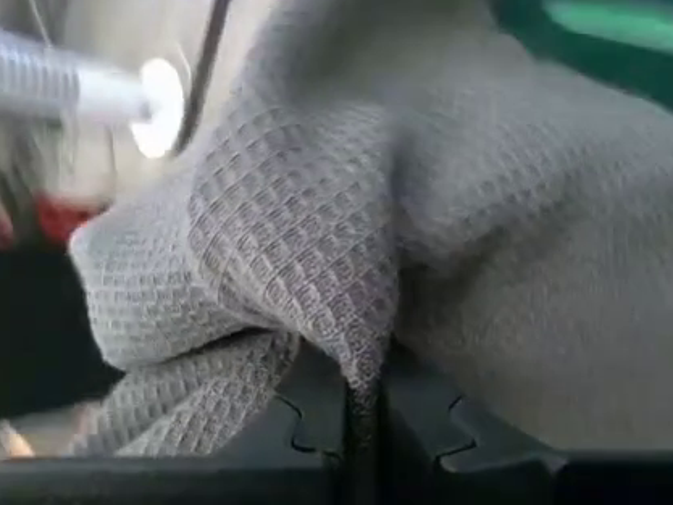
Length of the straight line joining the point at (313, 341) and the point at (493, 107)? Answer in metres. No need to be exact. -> 0.08
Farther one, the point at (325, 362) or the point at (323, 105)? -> point at (323, 105)
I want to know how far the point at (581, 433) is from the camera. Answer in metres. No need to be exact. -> 0.12
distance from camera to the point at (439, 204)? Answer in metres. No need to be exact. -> 0.11
